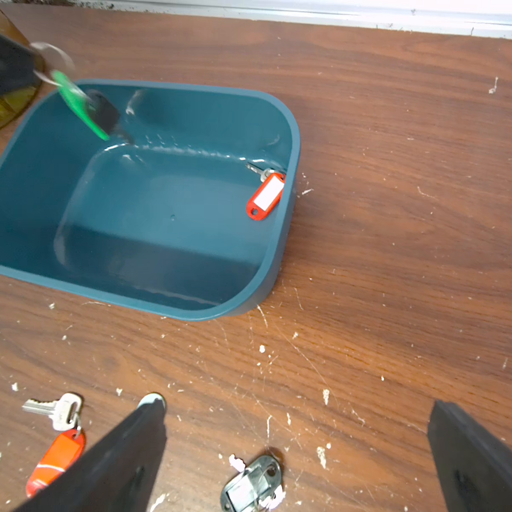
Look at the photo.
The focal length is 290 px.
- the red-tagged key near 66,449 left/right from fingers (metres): 0.170 left
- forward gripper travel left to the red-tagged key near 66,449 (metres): 0.074
